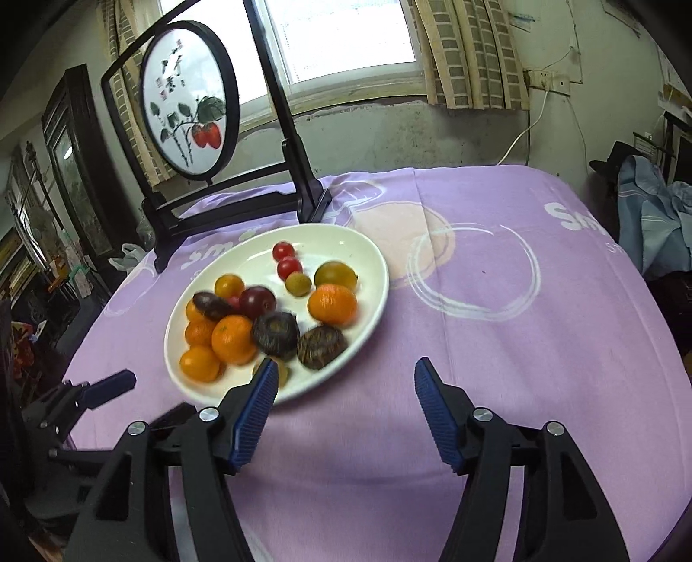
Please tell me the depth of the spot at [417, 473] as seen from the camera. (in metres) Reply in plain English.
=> Along the camera's viewing axis, the spot at [417, 473] is 0.145 metres out.
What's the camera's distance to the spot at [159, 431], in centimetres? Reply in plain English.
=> Along the camera's viewing axis, the spot at [159, 431] is 6.3 centimetres out.
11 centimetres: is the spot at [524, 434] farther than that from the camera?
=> No
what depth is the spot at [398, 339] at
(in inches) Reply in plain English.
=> The spot at [398, 339] has a depth from the camera of 8.9 inches.
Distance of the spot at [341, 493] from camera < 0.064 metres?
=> No
